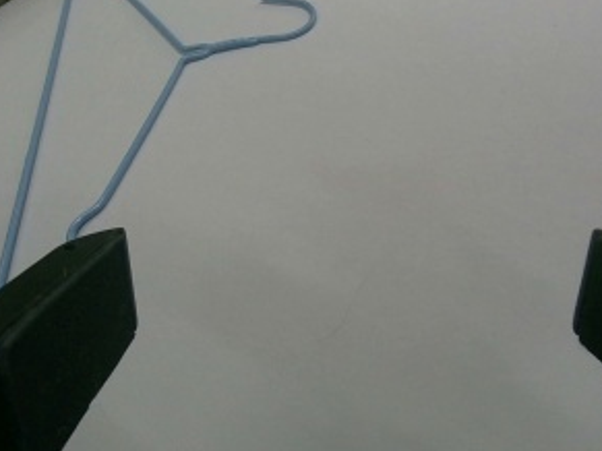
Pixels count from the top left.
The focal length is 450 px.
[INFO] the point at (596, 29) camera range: 28.0 centimeters.
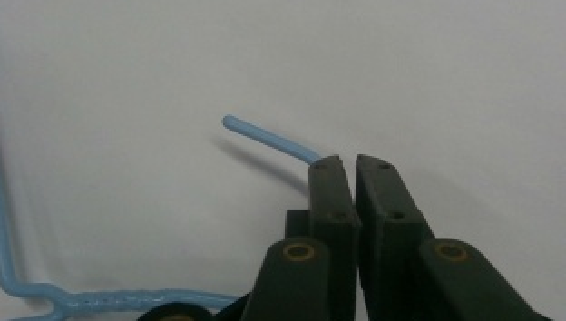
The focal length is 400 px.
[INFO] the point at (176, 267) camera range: 12.6 centimeters.
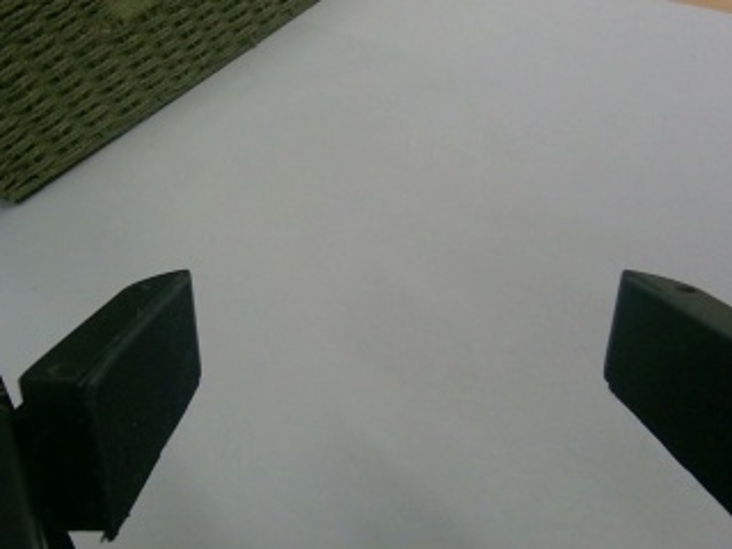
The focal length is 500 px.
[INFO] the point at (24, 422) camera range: 6.3 centimeters.
